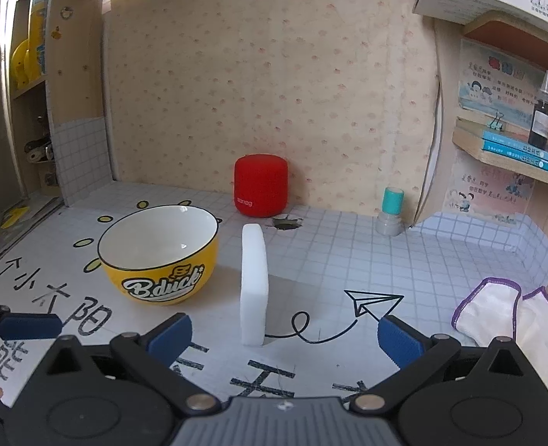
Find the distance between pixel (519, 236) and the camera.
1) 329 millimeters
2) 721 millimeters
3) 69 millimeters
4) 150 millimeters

1

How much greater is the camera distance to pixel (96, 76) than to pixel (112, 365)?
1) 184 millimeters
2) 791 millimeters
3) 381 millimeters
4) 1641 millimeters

3

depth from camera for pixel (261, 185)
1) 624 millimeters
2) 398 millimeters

2

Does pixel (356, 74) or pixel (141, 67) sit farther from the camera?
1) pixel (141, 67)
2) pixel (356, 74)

1

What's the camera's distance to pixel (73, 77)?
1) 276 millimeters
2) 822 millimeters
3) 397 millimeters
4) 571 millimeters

3

